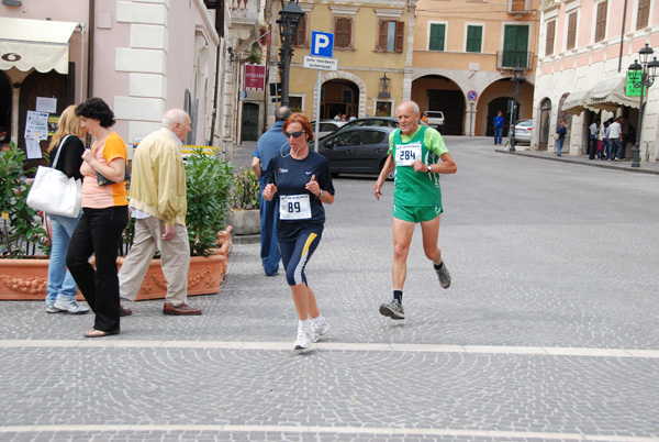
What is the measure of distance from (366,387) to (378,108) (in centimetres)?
5052

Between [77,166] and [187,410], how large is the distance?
2711 mm

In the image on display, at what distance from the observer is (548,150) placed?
147 feet

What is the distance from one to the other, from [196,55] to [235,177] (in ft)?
30.8

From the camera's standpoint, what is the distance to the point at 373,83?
54.3m

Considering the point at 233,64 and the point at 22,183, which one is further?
the point at 233,64

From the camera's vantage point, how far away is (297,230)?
231 inches

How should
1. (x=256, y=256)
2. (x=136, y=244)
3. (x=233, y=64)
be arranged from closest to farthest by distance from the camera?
(x=136, y=244) < (x=256, y=256) < (x=233, y=64)

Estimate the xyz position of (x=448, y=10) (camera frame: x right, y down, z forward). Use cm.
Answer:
(835, -1473, 5794)

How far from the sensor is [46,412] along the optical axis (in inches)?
173

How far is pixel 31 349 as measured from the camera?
566 cm

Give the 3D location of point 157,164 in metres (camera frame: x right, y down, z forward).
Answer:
(-1.36, -0.45, 6.56)

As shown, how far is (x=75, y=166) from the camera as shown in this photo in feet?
21.0

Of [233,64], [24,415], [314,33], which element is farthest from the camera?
[233,64]

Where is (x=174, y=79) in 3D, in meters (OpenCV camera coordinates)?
(-2.99, -2.72, 15.94)

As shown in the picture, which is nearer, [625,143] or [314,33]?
[314,33]

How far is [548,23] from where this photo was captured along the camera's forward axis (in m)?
45.8

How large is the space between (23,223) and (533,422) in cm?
507

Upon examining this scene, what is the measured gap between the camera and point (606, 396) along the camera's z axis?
4859 millimetres

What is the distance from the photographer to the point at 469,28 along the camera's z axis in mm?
58156

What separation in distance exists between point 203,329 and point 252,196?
4.91 meters

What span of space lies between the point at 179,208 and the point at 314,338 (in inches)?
63.5

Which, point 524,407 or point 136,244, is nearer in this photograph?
point 524,407
